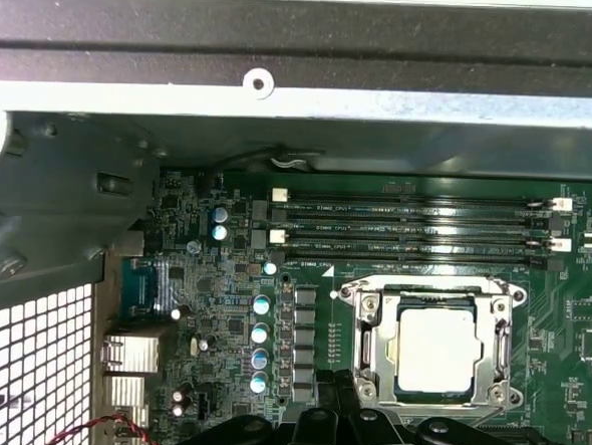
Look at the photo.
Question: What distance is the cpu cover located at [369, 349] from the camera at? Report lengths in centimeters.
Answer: That's 20.6 cm.

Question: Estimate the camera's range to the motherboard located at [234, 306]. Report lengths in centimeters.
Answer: Approximately 21.2 cm.

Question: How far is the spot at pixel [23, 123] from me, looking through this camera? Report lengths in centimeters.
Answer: Somewhere near 8.6 cm.

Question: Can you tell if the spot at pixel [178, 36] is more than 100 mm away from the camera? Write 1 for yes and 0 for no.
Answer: 0

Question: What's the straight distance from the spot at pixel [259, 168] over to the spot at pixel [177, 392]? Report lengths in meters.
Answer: 0.122 m

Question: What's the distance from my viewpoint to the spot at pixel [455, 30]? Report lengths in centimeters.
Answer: 6.2 cm from the camera.

